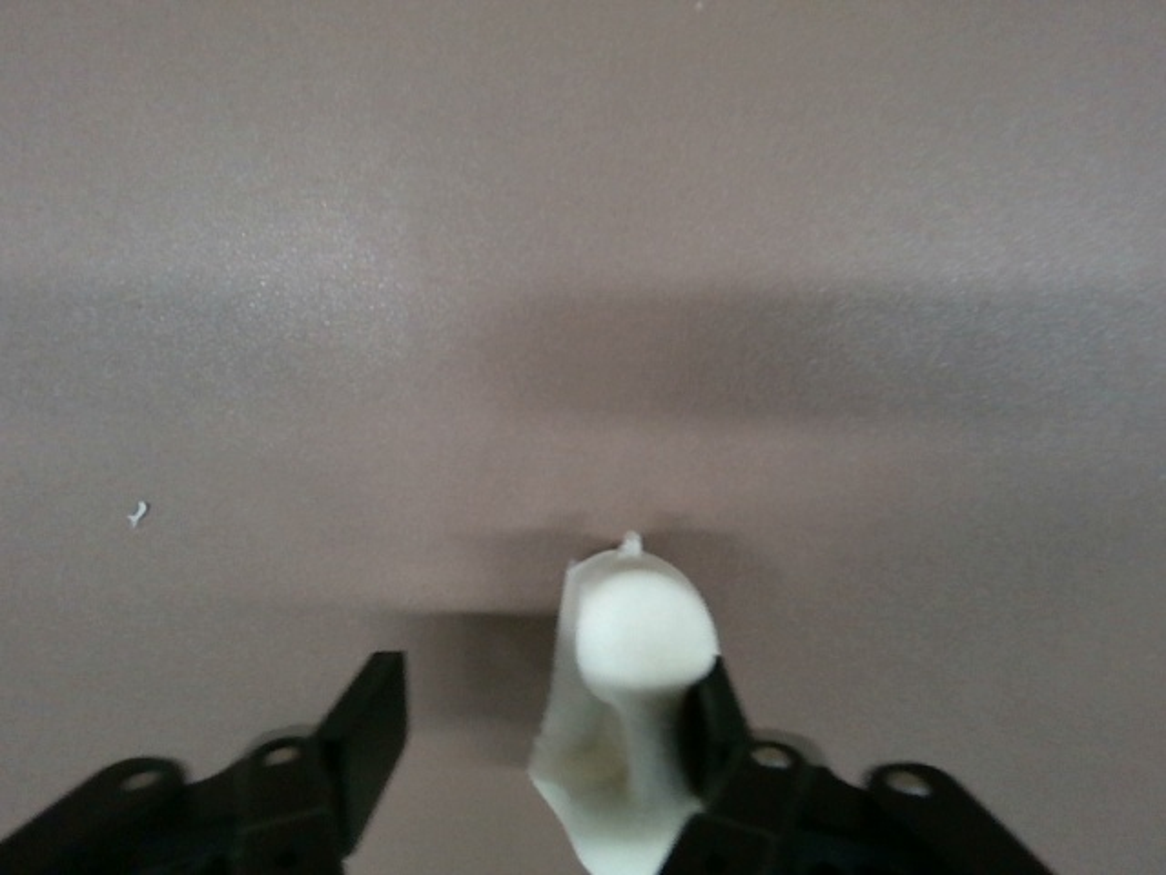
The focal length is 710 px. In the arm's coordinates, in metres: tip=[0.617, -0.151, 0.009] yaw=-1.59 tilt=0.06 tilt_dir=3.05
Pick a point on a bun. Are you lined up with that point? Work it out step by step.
Bun: pixel (629, 700)
Spot straight below the gripper: (544, 712)
Gap right in the picture ≈ 0.019 m
Gap up in the picture ≈ 0.016 m
Picture right, in the arm's axes = (cos(yaw), sin(yaw)) = (cos(-1.59), sin(-1.59)) = (-0.019, -1.000)
Picture up, in the arm's axes = (-sin(yaw), cos(yaw)) = (1.000, -0.019)
Move = gap right × picture right + gap up × picture up = 0.019 × (-0.019, -1.000) + 0.016 × (1.000, -0.019) = (0.016, -0.019) m
Goal = tip + move = (0.617, -0.151) + (0.016, -0.019) = (0.633, -0.170) m
Length of the move = √(0.016² + (-0.019)²) = 0.025 m
Lined up (within 0.02 m)? 0.025 ≥ 0.02, so no
